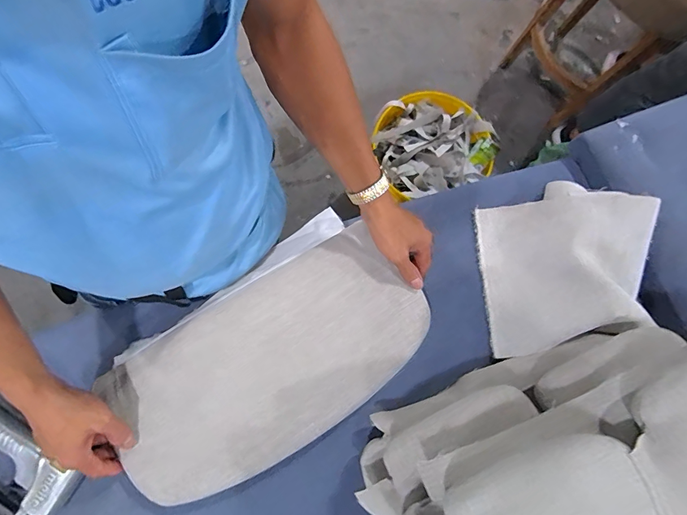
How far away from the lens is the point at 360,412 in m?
0.540

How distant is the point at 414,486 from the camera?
41.3 cm

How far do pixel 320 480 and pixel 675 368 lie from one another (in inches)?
16.54

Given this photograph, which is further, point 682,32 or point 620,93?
point 620,93

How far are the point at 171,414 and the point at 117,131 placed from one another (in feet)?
1.250

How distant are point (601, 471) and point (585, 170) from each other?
1.515ft

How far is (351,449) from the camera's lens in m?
0.525

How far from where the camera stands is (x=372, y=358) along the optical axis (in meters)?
0.490

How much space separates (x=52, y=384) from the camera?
1.266 ft

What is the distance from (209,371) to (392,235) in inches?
11.19

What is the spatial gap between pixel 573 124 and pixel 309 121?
4.505ft

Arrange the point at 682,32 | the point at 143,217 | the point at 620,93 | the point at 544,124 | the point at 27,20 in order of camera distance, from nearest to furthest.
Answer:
the point at 27,20 < the point at 143,217 < the point at 682,32 < the point at 620,93 < the point at 544,124

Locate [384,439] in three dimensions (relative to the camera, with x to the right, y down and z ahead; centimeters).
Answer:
(5.0, 22.7, 49.2)

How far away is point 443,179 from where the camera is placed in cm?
103.8

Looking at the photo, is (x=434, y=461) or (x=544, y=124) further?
(x=544, y=124)

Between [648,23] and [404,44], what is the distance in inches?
32.50

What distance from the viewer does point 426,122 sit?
3.545 feet

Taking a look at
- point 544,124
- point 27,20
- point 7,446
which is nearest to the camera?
point 27,20

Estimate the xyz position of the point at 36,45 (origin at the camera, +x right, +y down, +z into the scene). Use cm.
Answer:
(-13.1, -9.0, 15.8)

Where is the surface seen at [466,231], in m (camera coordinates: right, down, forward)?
(0.189, -0.040, 0.618)

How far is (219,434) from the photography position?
463 mm

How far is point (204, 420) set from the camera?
1.533ft

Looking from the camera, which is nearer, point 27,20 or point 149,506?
point 27,20
